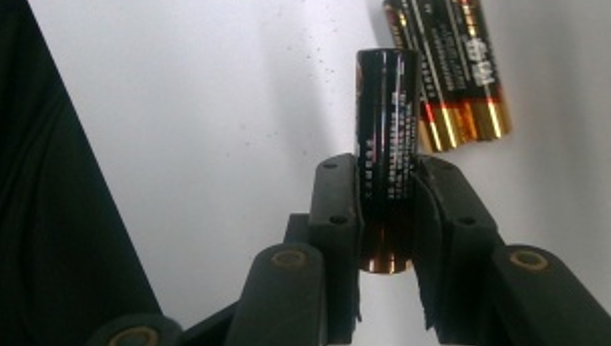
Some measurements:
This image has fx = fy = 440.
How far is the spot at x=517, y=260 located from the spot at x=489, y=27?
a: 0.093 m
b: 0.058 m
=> a: 0.093 m
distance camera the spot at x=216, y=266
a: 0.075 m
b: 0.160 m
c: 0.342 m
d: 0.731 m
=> b: 0.160 m
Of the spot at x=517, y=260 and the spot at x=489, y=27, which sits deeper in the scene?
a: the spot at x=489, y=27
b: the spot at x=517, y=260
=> a: the spot at x=489, y=27
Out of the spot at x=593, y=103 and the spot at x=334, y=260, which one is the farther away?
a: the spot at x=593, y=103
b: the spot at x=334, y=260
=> a: the spot at x=593, y=103
